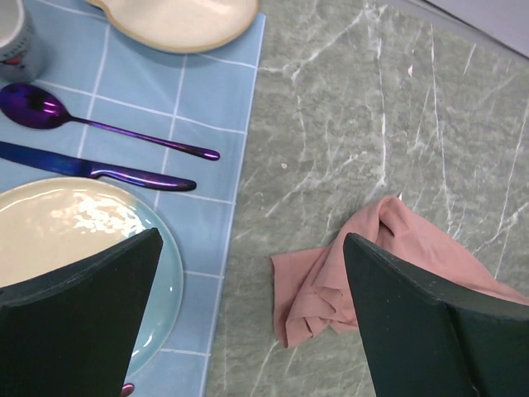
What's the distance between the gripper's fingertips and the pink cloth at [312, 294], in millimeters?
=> ~237 mm
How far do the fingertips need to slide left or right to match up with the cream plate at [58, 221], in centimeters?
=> left by 19.3 cm
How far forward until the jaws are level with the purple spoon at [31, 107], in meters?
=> ~0.167 m
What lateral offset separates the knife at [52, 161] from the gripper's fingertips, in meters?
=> left by 0.203 m
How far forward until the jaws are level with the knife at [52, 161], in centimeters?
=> ~14.5 cm
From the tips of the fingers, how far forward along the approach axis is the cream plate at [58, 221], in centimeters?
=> ~9.7 cm
